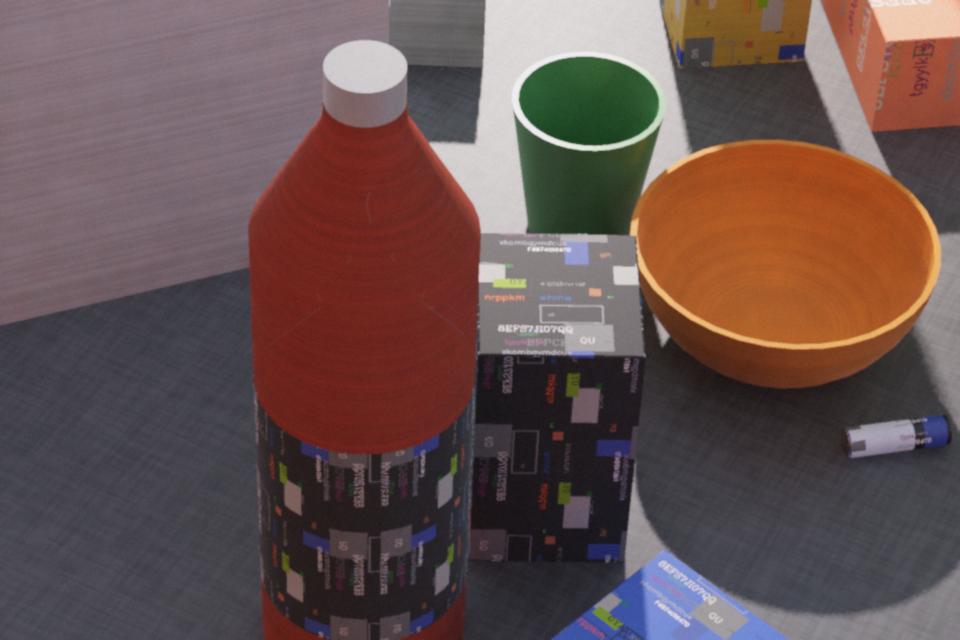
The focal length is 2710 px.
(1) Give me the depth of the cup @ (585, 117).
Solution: 1.37 m
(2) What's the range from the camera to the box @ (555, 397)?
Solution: 1.14 m
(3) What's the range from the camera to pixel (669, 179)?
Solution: 1.32 m
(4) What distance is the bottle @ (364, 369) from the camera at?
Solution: 1.02 m
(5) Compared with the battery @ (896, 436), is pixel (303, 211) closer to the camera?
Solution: yes
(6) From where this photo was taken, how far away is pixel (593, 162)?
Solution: 1.30 m
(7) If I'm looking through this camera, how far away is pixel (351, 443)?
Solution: 1.04 m
